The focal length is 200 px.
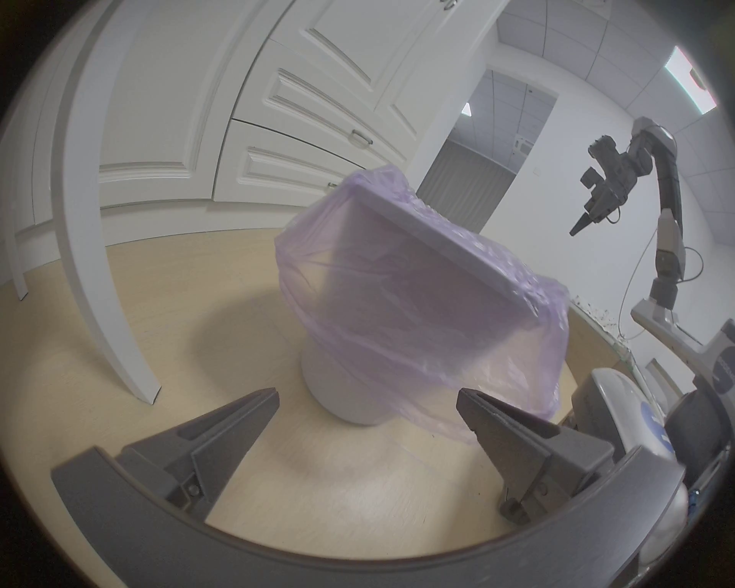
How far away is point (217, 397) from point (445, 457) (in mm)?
314

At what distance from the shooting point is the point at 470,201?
5269mm

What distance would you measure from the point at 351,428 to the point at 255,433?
189 mm

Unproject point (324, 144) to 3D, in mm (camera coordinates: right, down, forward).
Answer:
(-118, -423, 470)

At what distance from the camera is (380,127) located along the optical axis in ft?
1.85

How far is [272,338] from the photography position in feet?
0.90

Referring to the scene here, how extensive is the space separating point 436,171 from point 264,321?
6907mm

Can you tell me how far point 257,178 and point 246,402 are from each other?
515mm

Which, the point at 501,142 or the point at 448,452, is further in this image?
the point at 501,142

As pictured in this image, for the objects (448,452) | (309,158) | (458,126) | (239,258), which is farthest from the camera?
(458,126)

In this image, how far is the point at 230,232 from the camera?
43.6 cm

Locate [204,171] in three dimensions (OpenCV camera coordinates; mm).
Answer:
(-333, -253, 294)

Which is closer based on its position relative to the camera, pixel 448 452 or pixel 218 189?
pixel 448 452

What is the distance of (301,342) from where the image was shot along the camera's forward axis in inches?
11.50

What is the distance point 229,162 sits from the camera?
0.32m

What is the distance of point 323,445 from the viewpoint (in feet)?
0.62

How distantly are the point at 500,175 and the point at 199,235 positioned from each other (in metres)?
6.98

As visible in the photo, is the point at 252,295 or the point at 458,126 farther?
the point at 458,126

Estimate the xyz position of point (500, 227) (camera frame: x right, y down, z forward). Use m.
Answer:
(1.490, -0.744, 1.886)

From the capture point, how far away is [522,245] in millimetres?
1791

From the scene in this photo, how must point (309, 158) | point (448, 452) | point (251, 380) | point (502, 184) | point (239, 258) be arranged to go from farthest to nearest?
point (502, 184)
point (309, 158)
point (239, 258)
point (448, 452)
point (251, 380)

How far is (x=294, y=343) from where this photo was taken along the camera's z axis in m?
0.28

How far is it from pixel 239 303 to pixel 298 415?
201mm
